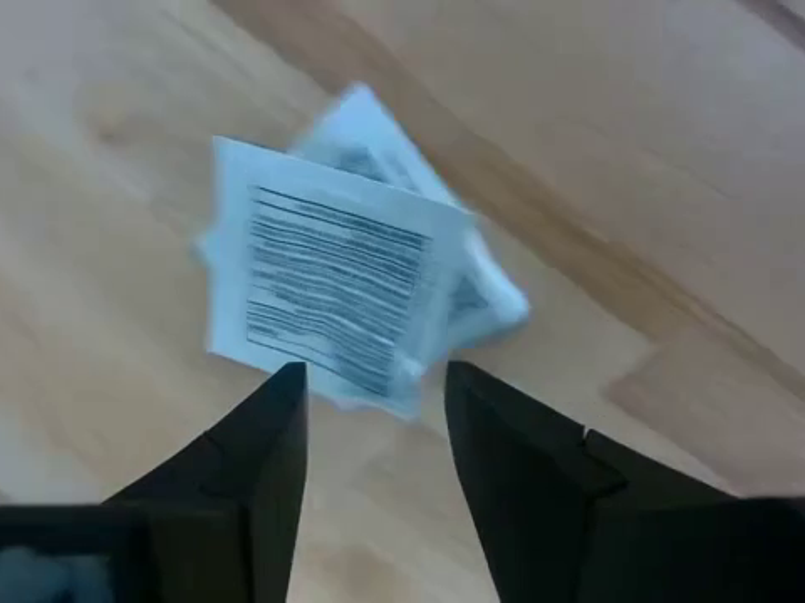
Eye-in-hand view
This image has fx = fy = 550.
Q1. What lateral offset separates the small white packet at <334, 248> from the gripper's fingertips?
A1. 1.1 centimeters to the left

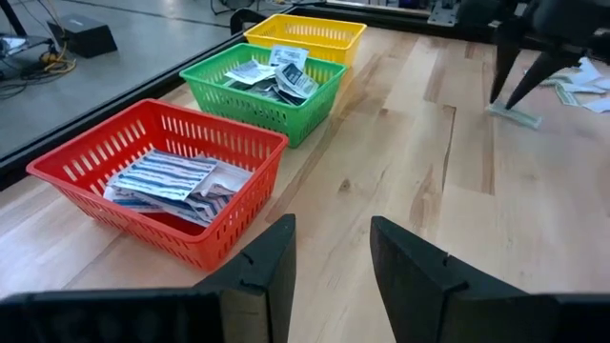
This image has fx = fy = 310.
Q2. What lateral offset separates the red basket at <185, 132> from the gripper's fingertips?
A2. 12.3 centimeters to the left

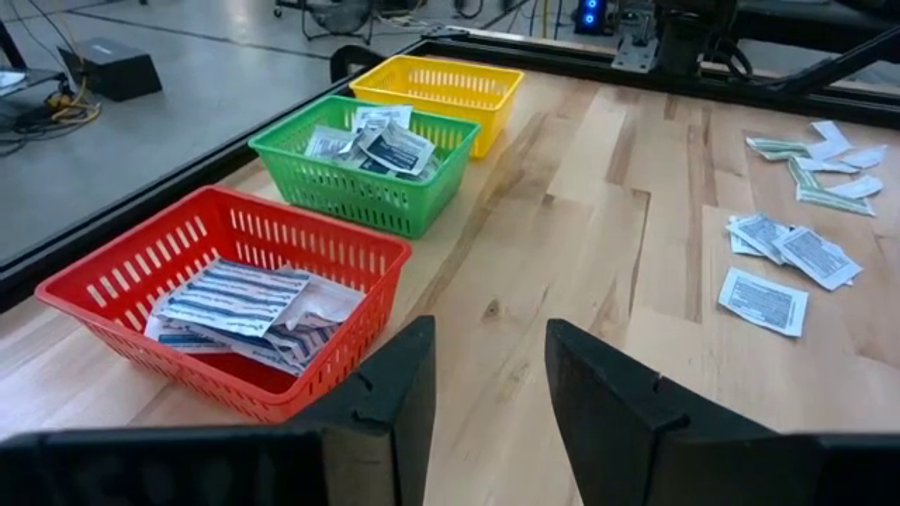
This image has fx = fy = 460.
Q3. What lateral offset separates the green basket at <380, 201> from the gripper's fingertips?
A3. 6.4 centimeters to the left

